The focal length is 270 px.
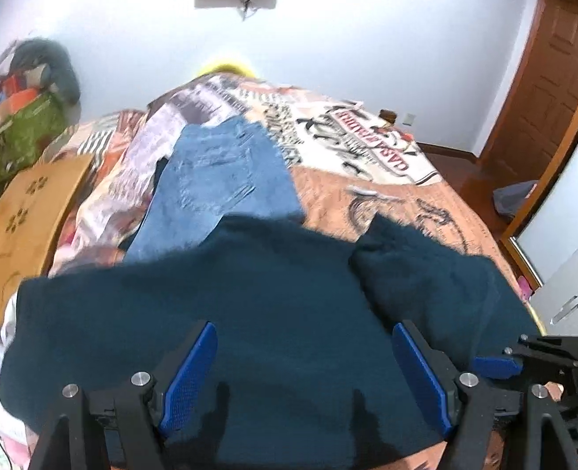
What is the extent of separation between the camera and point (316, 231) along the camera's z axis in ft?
0.941

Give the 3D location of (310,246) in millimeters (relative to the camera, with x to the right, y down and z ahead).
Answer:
(22, 12, 275)

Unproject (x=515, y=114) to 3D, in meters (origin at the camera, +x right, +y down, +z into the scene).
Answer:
(1.754, -1.005, 1.422)

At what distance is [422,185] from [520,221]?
3.668ft

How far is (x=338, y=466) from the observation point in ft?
0.411

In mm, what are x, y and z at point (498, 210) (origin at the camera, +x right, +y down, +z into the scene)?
(1434, -200, 1454)

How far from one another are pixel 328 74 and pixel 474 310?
1.582 meters

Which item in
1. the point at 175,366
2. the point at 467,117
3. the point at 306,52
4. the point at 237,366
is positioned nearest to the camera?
the point at 175,366

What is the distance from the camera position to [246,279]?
9.81 inches

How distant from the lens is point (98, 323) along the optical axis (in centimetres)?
20.9

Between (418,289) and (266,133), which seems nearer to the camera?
(418,289)

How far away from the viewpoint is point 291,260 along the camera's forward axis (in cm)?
26.6

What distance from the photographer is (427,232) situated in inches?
16.18

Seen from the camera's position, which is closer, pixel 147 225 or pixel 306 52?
pixel 147 225

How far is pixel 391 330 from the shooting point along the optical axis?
0.708ft

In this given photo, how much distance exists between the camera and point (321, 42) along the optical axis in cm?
122.6

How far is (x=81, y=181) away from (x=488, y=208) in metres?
2.115

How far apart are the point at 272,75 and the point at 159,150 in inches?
43.49

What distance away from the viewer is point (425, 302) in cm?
19.0

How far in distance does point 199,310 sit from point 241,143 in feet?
1.011

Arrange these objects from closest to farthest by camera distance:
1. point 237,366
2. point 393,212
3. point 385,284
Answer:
point 237,366
point 385,284
point 393,212

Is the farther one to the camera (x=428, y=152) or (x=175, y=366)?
(x=428, y=152)

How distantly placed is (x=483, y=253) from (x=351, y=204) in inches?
10.02
